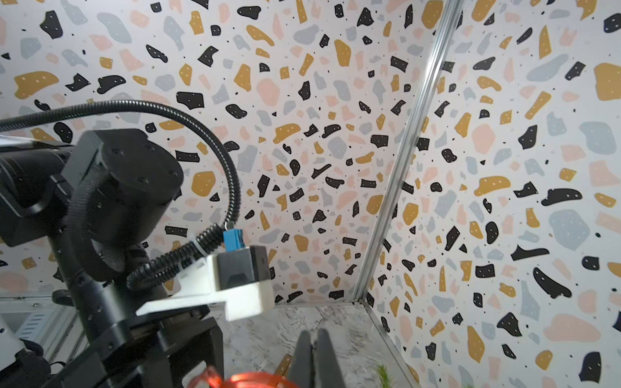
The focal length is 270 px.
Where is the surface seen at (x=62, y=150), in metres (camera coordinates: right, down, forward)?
(-0.220, -0.036, 0.245)

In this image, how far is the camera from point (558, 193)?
0.468 m

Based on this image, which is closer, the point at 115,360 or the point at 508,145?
the point at 115,360

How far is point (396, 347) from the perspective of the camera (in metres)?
0.789

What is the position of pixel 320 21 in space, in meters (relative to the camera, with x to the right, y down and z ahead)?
(0.024, -0.381, 0.642)

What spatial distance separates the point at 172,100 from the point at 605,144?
2.618ft

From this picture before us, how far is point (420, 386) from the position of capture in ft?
2.289

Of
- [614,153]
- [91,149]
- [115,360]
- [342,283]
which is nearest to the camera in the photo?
[115,360]

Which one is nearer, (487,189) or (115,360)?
(115,360)

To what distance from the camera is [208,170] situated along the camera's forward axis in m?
0.682

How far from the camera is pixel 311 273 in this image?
0.880m

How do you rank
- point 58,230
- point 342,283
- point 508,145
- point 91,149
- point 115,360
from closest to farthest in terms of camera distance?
1. point 115,360
2. point 91,149
3. point 58,230
4. point 508,145
5. point 342,283

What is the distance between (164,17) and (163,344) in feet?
1.966

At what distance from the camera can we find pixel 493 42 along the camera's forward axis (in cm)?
59.7

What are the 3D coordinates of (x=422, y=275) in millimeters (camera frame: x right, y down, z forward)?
(298, 202, 727)

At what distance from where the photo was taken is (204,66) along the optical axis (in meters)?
0.605

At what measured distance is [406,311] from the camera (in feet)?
2.513

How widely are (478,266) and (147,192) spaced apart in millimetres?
637

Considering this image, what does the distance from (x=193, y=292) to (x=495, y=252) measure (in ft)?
1.915

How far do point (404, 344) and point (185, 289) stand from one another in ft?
2.387

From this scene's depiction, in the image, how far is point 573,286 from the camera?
1.440 feet

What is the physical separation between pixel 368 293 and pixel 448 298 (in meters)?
0.322

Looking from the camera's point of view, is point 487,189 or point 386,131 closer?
point 487,189
